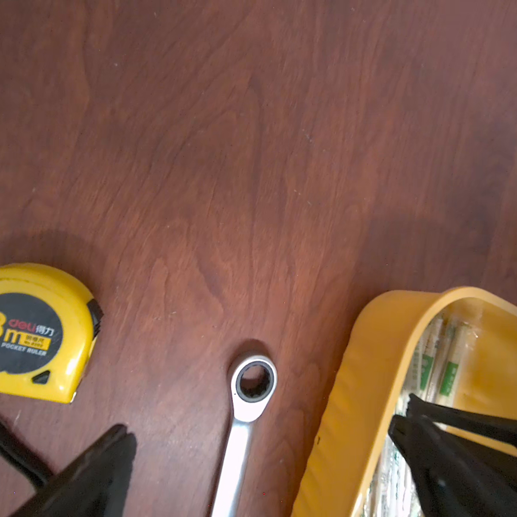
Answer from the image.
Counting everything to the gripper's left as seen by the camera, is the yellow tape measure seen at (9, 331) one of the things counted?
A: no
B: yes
B
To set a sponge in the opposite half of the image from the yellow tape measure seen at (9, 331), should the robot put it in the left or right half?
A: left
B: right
B
